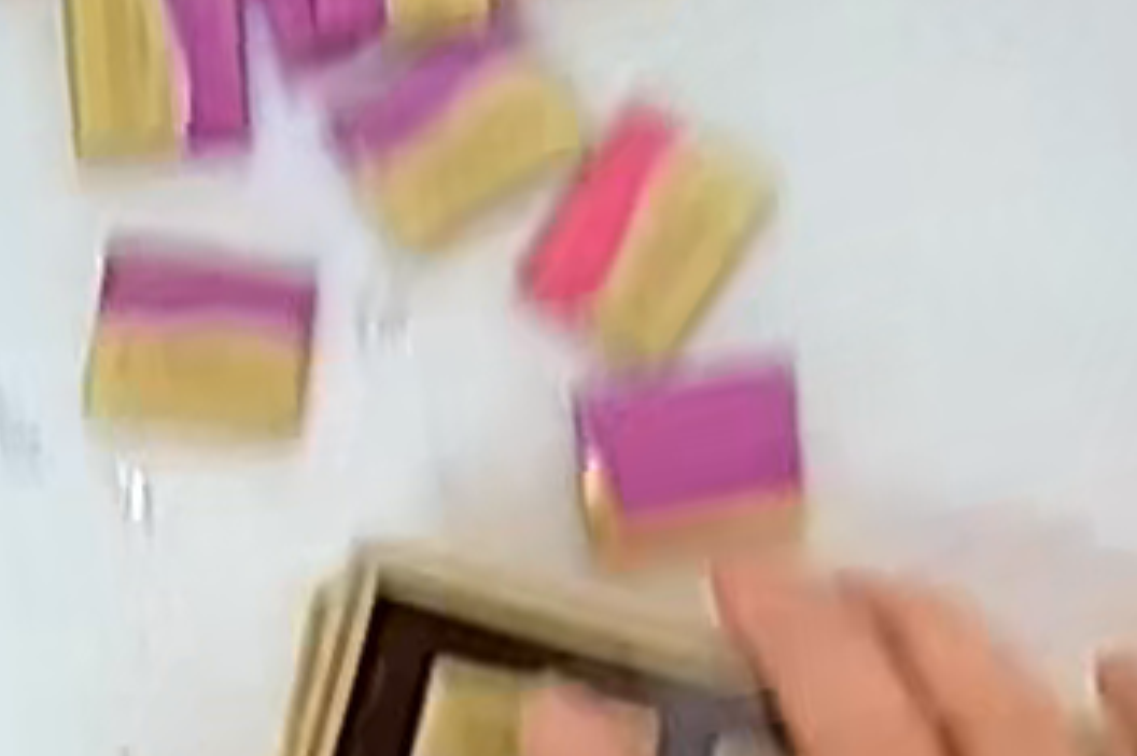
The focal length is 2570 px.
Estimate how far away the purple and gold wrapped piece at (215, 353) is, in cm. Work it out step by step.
Endpoints: (91, 328), (313, 359)
True span ≈ 4.1 cm
Apparent span = √((313 − 91)² + (359 − 328)²) = 224 px
Depth = focal length × true span ÷ apparent span = 2570 × 4.1 ÷ 224 = 47.0 cm
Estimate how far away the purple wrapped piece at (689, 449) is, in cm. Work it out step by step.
Endpoints: (577, 462), (805, 462)
True span ≈ 4.2 cm
Apparent span = 805 − 577 = 228 px
Depth = focal length × true span ÷ apparent span = 2570 × 4.2 ÷ 228 = 47.3 cm
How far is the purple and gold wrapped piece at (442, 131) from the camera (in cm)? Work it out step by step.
Endpoints: (358, 201), (560, 73)
True span ≈ 4.3 cm
Apparent span = √((560 − 358)² + (201 − 73)²) = 239 px
Depth = focal length × true span ÷ apparent span = 2570 × 4.3 ÷ 239 = 46.2 cm
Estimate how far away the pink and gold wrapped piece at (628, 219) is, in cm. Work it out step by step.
Endpoints: (720, 138), (581, 344)
True span ≈ 4.5 cm
Apparent span = √((720 − 581)² + (344 − 138)²) = 249 px
Depth = focal length × true span ÷ apparent span = 2570 × 4.5 ÷ 249 = 46.4 cm
